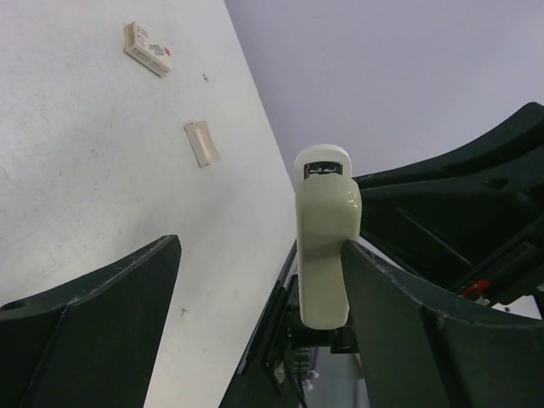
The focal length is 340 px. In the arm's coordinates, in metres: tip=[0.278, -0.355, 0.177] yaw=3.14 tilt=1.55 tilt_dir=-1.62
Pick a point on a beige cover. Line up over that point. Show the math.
Beige cover: at (323, 246)
Where the gripper would land: (259, 246)
Offset right in the picture ≈ 0.013 m
Offset up in the picture ≈ 0.000 m
Picture right, in the arm's axes = (cos(yaw), sin(yaw)) = (cos(3.14), sin(3.14)) = (-1.000, 0.002)
Picture up, in the arm's axes = (-sin(yaw), cos(yaw)) = (-0.002, -1.000)
Move = offset right * picture right + offset up * picture up = 0.013 * (-1.000, 0.002) + 0.000 * (-0.002, -1.000) = (-0.013, 0.000) m
New position = tip + move = (0.278, -0.355) + (-0.013, 0.000) = (0.265, -0.355) m
Length of the move = sqrt((-0.013)^2 + 0.000^2) = 0.013 m
Lined up already (within 0.02 m)? 0.013 < 0.02, so yes
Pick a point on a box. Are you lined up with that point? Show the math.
Box: at (149, 49)
Where the gripper would land: (259, 246)
Offset right in the picture ≈ -0.015 m
Offset up in the picture ≈ 0.251 m
Picture right, in the arm's axes = (cos(yaw), sin(yaw)) = (cos(3.14), sin(3.14)) = (-1.000, 0.002)
Picture up, in the arm's axes = (-sin(yaw), cos(yaw)) = (-0.002, -1.000)
Move = offset right * picture right + offset up * picture up = -0.015 * (-1.000, 0.002) + 0.251 * (-0.002, -1.000) = (0.014, -0.251) m
New position = tip + move = (0.278, -0.355) + (0.014, -0.251) = (0.292, -0.606) m
Length of the move = sqrt(0.014^2 + (-0.251)^2) = 0.251 m
Lined up (within 0.02 m)? 0.251 >= 0.02, so no
